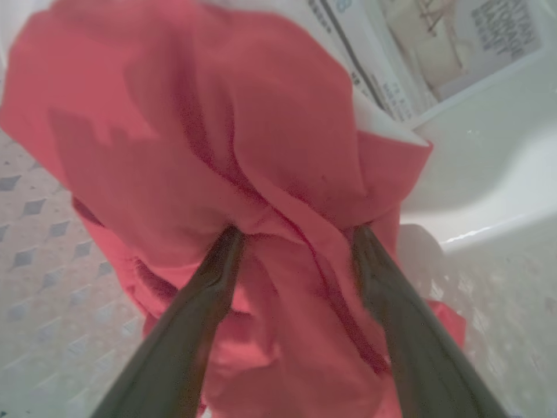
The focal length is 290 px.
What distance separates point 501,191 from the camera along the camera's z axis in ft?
0.365

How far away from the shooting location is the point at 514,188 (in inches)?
4.29

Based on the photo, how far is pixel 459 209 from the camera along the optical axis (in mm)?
121

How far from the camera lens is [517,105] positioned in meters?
0.091

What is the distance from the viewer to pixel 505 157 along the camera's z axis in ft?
0.337

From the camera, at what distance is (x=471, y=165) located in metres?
0.109

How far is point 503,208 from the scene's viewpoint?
11.5 cm

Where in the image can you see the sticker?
(459,40)

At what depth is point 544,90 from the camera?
0.085 m
